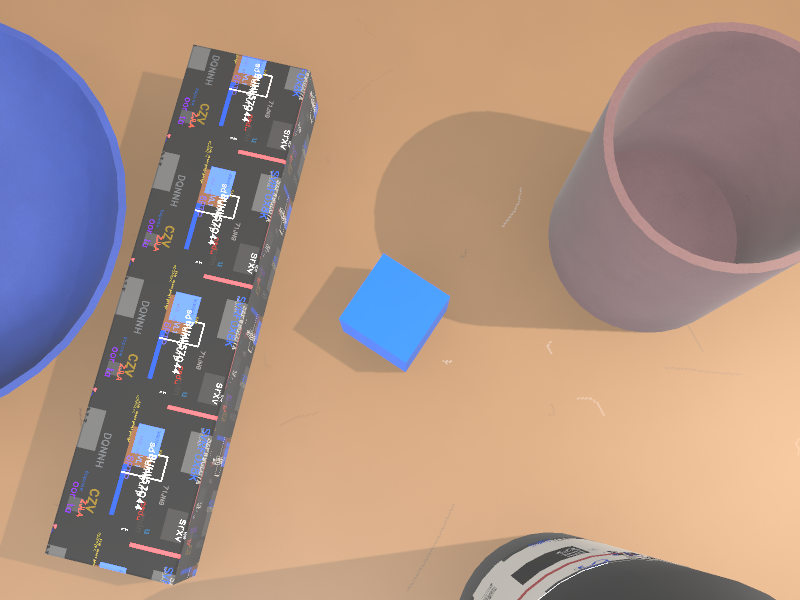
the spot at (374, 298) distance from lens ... 37.6cm
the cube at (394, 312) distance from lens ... 37.5cm
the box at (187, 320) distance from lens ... 36.5cm
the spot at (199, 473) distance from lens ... 35.5cm
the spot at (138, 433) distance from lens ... 35.7cm
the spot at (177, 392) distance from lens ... 36.0cm
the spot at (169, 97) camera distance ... 42.4cm
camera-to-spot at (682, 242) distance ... 40.8cm
